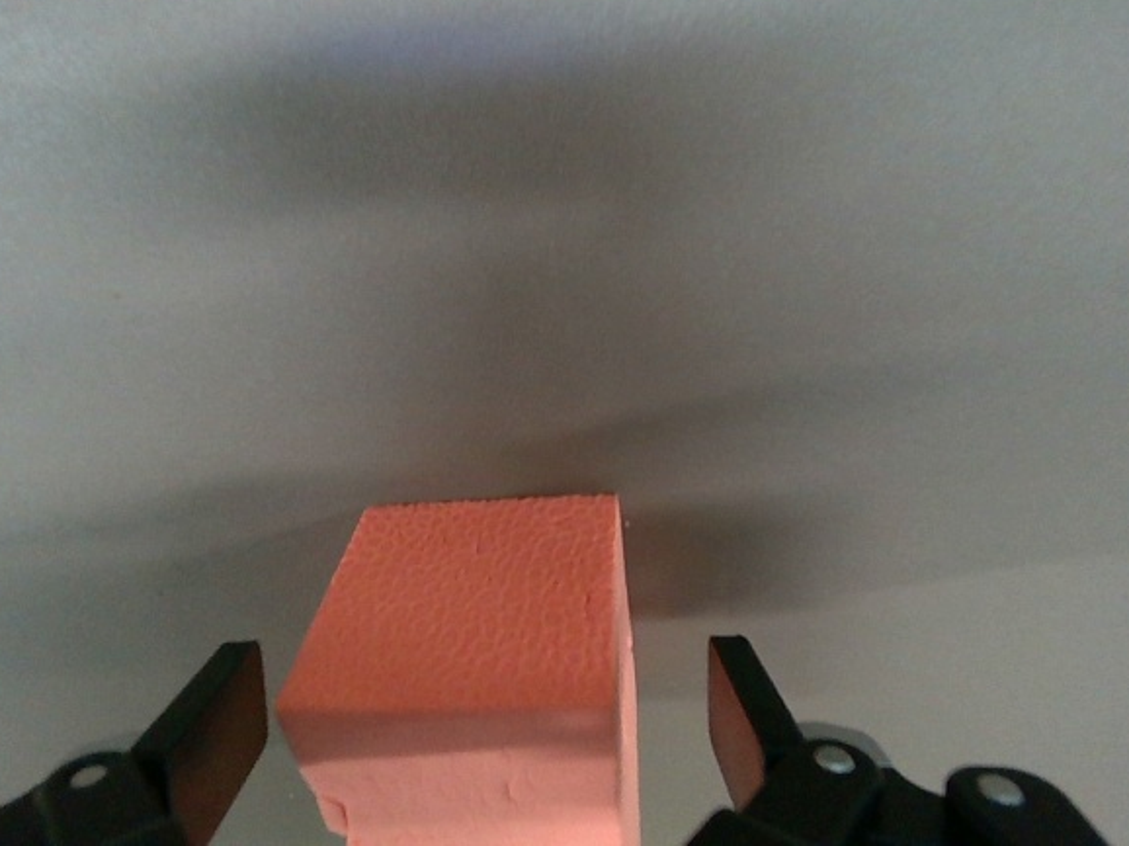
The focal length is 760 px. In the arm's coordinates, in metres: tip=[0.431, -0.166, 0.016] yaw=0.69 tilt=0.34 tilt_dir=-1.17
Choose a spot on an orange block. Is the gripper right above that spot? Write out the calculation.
Orange block: at (467, 661)
Spot straight below the gripper: (488, 655)
Offset right in the picture ≈ 0.000 m
Offset up in the picture ≈ 0.021 m
Picture right, in the arm's axes = (cos(yaw), sin(yaw)) = (cos(0.69), sin(0.69)) = (0.771, 0.637)
Picture up, in the arm's axes = (-sin(yaw), cos(yaw)) = (-0.637, 0.771)
Move = offset right × picture right + offset up × picture up = 0.000 × (0.771, 0.637) + 0.021 × (-0.637, 0.771) = (-0.013, 0.016) m
Target = tip + move = (0.431, -0.166) + (-0.013, 0.016) = (0.418, -0.150) m
Distance to move = √((-0.013)² + 0.016²) = 0.021 m
Lined up (within 0.02 m)? 0.021 ≥ 0.02, so no
